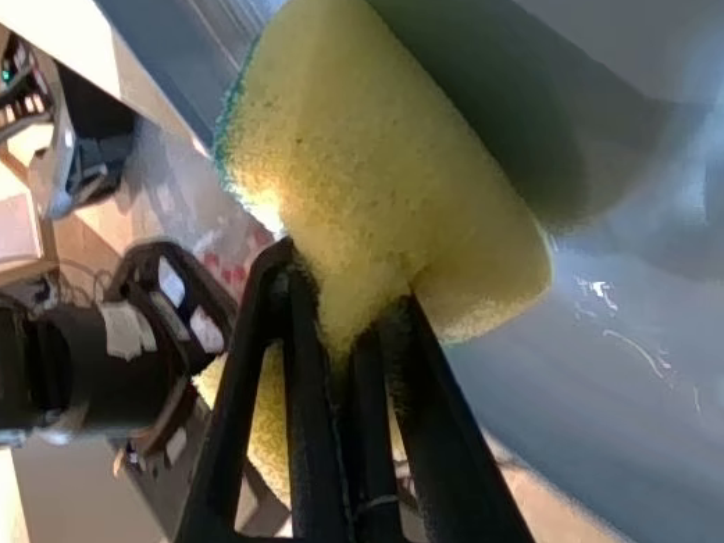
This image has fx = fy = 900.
How far is pixel 71,170 from where the picture was taken? [feet]

8.0

What distance separates pixel 54,18 from the camera? [feet]

1.9

Distance of pixel 142,347 from the lens? [feet]

1.8

Report the depth value at pixel 43,100. [feet]

8.3

From the camera, how far is pixel 97,367? [feet]

1.7

Pixel 6,525 is how far from the camera? [feet]

5.0

Checking: how far is pixel 71,120 from my camera right now? [feet]

7.6

I'm wondering how far pixel 142,347 is from pixel 6,525. [feet]

3.8

